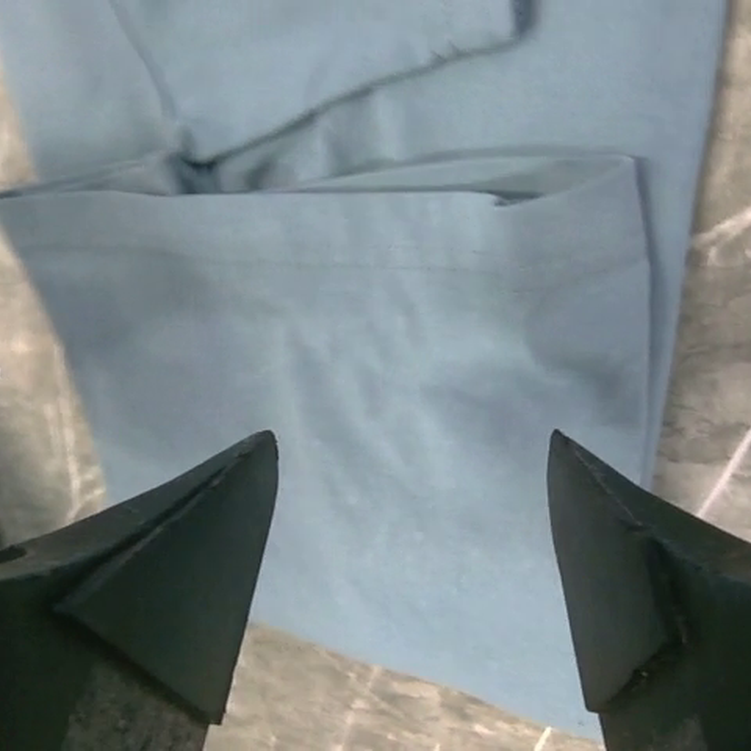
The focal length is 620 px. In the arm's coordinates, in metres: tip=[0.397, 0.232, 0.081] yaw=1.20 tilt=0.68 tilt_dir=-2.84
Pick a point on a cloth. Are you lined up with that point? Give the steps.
Cloth: pixel (373, 230)
Where the gripper would land if it went straight down: (506, 366)
Gap right in the image ≈ -0.048 m
Gap up in the image ≈ 0.041 m
Image right, in the arm's axes = (cos(yaw), sin(yaw)) = (cos(1.20), sin(1.20)) = (0.362, 0.932)
Image up, in the arm's axes = (-sin(yaw), cos(yaw)) = (-0.932, 0.362)
Move = gap right · image right + gap up · image up = -0.048 · (0.362, 0.932) + 0.041 · (-0.932, 0.362) = (-0.056, -0.030) m
New position = tip + move = (0.397, 0.232) + (-0.056, -0.030) = (0.341, 0.202) m
Length of the move = √((-0.056)² + (-0.030)²) = 0.064 m
Lined up (within 0.02 m)? 0.064 ≥ 0.02, so no
